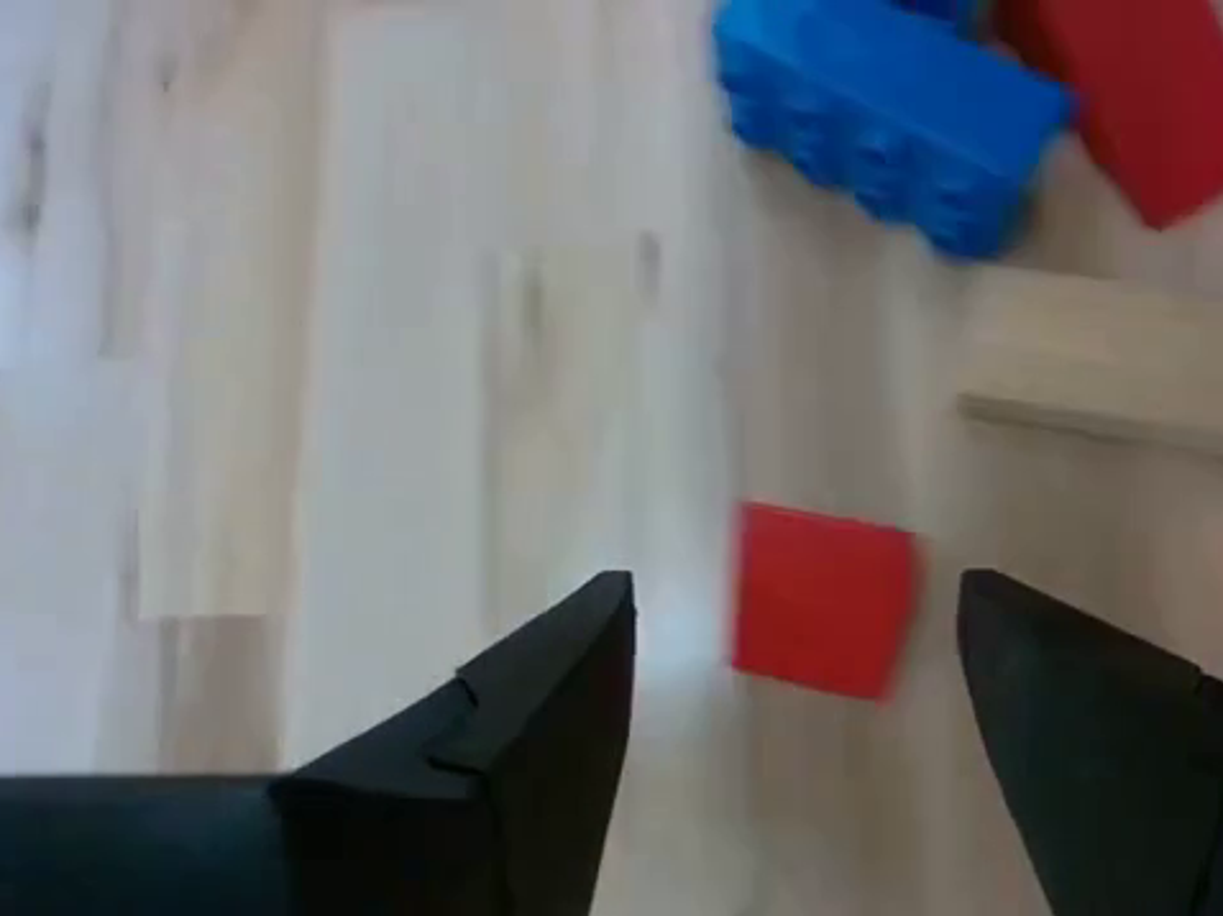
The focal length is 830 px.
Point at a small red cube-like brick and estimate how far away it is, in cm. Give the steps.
Pixel: (827, 566)
Opposite edges: (736, 587), (907, 618)
Apparent size = √((907 - 736)² + (618 - 587)²) = 174 px
Physical size ≈ 3.1 cm
Depth = focal length · physical size / apparent size = 830 · 3.1 / 174 = 14.8 cm
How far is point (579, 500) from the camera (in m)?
0.17
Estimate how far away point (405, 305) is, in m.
0.19
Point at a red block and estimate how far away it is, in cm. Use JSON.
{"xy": [1175, 136], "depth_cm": 16.0}
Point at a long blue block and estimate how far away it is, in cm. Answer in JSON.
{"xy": [896, 111], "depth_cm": 14.4}
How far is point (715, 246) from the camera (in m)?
0.18
